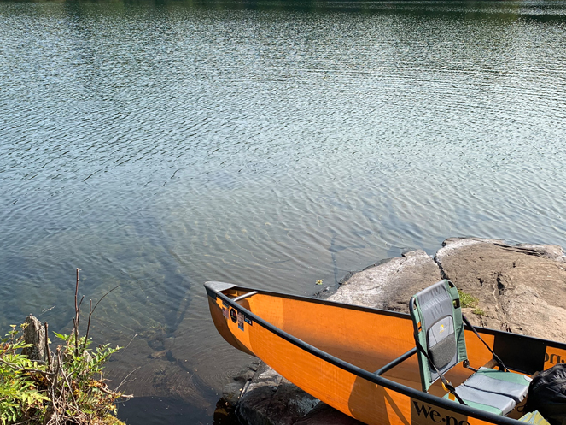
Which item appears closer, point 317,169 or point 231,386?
point 231,386

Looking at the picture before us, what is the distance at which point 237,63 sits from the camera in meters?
31.8

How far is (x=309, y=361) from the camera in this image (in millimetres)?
5968

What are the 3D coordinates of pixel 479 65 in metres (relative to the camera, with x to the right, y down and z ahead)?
(10.92, -8.14, 30.12)

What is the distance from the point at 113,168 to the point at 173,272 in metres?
6.43

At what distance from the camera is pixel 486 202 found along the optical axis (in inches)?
549

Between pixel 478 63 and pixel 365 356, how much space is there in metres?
27.4

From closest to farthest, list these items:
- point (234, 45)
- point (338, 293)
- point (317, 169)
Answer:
point (338, 293)
point (317, 169)
point (234, 45)

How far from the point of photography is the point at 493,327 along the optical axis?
27.3 feet

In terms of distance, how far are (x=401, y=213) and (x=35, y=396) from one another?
1048 cm

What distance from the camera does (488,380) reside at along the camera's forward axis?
5.86m

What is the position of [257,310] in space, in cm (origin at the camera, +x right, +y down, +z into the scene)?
(-37, 141, 762)

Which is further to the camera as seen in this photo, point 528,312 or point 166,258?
point 166,258

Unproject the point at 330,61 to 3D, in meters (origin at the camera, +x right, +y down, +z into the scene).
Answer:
(2.88, -9.06, 32.70)

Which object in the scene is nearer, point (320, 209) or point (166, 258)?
point (166, 258)

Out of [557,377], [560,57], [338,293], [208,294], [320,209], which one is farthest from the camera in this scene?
[560,57]

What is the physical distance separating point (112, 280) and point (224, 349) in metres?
3.33

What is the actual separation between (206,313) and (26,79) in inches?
859

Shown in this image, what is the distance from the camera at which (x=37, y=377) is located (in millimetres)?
4865

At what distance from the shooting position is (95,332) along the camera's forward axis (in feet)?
29.8

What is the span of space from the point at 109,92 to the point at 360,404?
22026 mm

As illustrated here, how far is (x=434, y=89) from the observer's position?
25.1 meters

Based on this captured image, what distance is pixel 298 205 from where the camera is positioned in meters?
13.8
